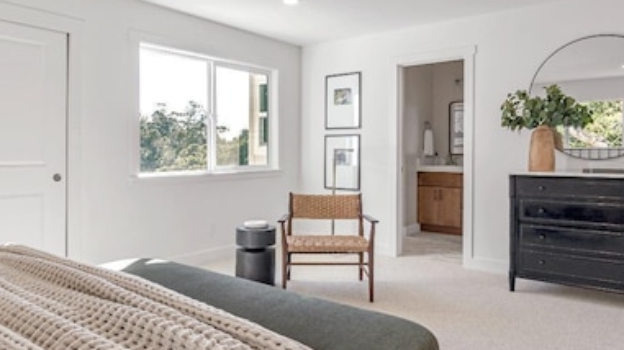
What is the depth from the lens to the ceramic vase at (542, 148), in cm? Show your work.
Edge pixels: (543, 125), (541, 172)
Actual size across the view ~ 36.8 cm
Apparent size = sqrt((543 - 541)**2 + (172 - 125)**2) = 47 px
Focal length ~ 480 px
Distance = focal length * actual size / apparent size = 480 * 36.8 / 47 = 375.8 cm
